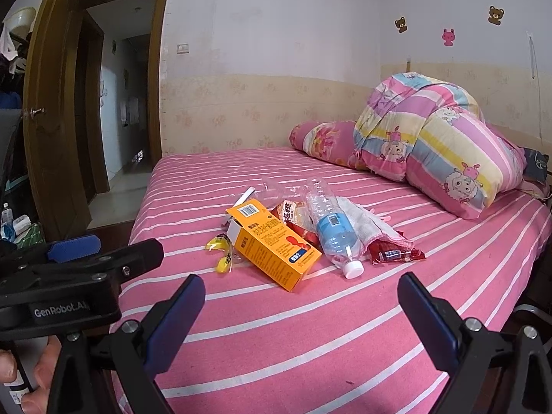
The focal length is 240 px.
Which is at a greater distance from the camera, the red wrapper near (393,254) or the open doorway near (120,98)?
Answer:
open doorway
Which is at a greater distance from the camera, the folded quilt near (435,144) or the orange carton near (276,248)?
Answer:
folded quilt
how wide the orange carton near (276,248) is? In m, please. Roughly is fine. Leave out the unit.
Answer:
0.08
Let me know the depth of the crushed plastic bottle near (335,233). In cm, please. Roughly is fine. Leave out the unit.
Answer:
38
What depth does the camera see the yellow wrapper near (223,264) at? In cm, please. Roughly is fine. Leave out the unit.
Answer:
35
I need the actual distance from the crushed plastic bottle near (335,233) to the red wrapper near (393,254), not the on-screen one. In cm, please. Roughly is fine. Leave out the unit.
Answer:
12
